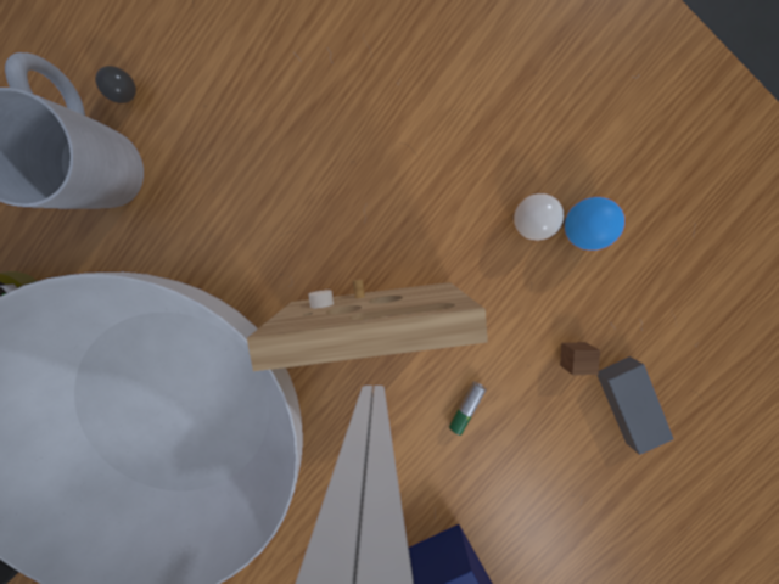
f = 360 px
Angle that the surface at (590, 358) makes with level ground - 0°
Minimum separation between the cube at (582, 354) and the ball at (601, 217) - 8.7cm
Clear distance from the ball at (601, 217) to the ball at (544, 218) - 0.6cm
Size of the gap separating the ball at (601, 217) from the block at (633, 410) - 11.4cm
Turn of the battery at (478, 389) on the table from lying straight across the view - 65°
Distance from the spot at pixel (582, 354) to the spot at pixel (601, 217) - 11.8cm
